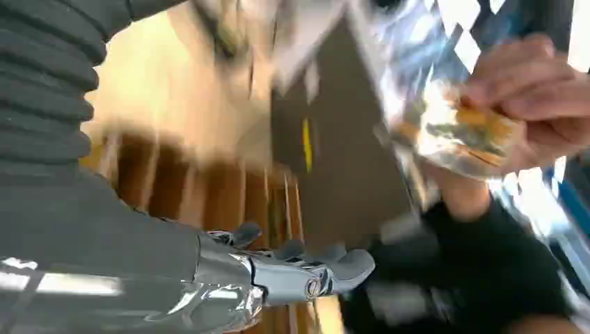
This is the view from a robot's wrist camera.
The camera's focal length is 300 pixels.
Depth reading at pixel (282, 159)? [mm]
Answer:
Approximately 486mm.
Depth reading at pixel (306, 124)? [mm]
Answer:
Approximately 459mm.
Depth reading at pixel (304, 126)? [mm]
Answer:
Approximately 462mm.
